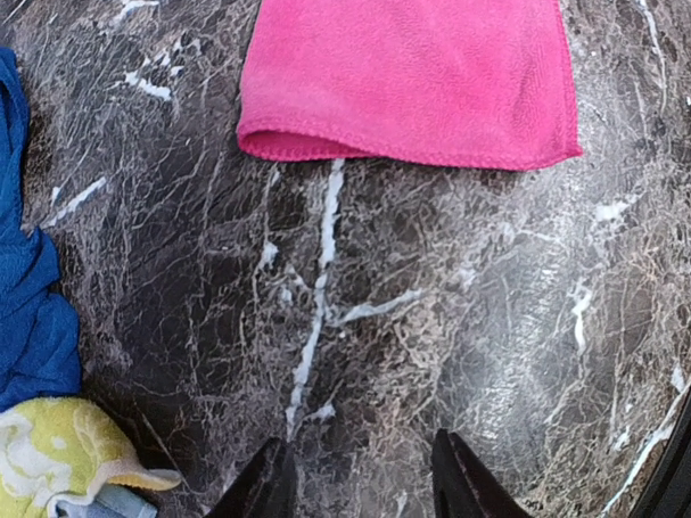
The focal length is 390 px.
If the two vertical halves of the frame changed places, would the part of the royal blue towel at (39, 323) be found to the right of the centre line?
Yes.

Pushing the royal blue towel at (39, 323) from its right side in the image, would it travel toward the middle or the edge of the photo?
The edge.

